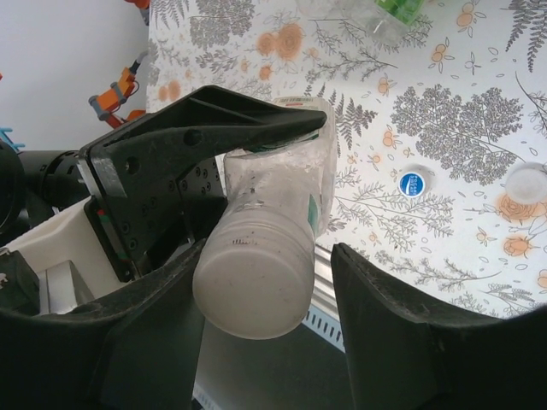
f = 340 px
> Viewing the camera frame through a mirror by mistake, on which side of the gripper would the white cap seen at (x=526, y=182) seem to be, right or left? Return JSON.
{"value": "left"}
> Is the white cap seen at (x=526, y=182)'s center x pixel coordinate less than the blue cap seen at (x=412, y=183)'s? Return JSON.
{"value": "no"}
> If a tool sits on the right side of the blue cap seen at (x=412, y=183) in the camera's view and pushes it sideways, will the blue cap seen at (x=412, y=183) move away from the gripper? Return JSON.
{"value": "no"}
